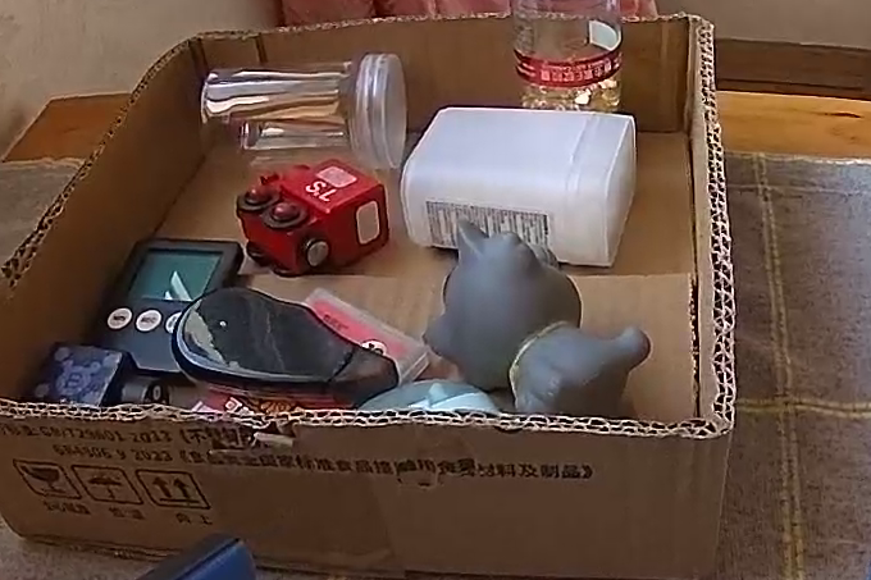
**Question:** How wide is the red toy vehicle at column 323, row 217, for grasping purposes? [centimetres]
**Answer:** 6.0 cm

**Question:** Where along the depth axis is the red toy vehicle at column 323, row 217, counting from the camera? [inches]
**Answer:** 14.5 in

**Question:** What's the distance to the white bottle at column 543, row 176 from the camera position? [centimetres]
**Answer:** 35.6 cm

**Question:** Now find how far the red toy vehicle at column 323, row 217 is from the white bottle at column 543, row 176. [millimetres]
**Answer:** 89 mm

